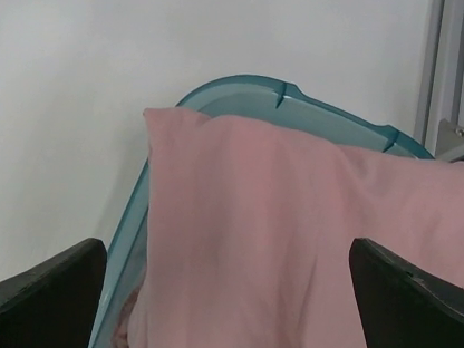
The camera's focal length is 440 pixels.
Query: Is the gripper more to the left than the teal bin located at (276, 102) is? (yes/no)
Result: yes
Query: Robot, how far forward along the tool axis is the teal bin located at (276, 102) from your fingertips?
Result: 191 millimeters
